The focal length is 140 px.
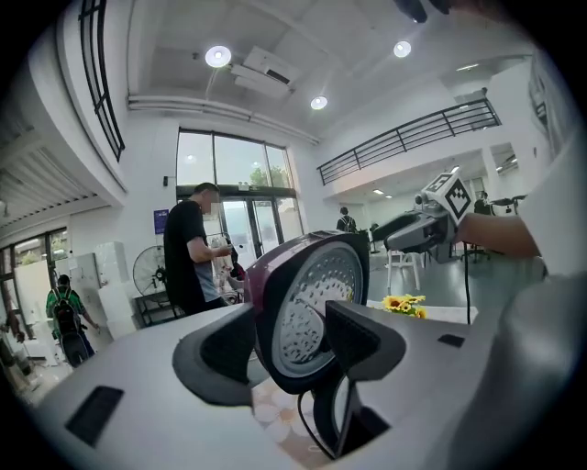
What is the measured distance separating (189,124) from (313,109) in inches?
154.69

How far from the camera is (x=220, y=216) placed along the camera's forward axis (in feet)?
10.048

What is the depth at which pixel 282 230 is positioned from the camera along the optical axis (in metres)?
4.176

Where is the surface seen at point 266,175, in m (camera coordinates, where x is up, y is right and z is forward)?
(1.851, -0.724, 4.084)

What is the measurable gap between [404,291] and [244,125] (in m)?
5.463

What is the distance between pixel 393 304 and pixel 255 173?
424.2cm

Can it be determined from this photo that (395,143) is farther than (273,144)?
No

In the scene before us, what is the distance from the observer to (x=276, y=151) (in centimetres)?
453.0

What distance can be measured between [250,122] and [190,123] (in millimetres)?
1721

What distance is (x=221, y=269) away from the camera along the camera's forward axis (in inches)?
95.00

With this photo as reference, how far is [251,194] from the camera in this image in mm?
3627

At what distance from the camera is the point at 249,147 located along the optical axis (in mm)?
3827

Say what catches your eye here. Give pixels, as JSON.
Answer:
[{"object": "person", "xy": [188, 257]}, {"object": "rice cooker lid", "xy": [313, 304]}]

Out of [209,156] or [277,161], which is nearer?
[209,156]

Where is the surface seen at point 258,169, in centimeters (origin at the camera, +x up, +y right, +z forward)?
(199.8, -95.5, 391.4)

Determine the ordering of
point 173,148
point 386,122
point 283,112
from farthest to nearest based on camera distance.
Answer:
point 283,112 > point 386,122 > point 173,148

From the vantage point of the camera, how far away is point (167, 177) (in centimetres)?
216.0

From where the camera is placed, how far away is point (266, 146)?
4230 mm
